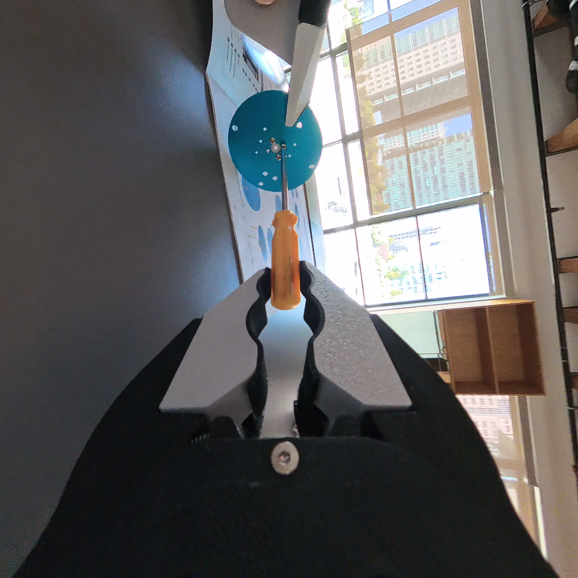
Which is further into the scene, the point at <374, 572> or the point at <16, 144>? Use a full sentence.
Answer:
Out of the point at <374, 572> and the point at <16, 144>, the one further from the camera is the point at <16, 144>.
Does the point at <208, 57> or the point at <249, 93> sit farther from the camera? Use a full sentence.
Answer:
When the point at <208, 57> and the point at <249, 93> are compared by camera distance, the farther is the point at <249, 93>.
Checking: how far is the point at <498, 235> from my camera right now? In inches, please. Use a full sentence.
Answer:
The camera sees the point at <498, 235> at a depth of 108 in.
I wonder if the point at <76, 197> is further away from the camera than the point at <362, 245>.
Answer:
no
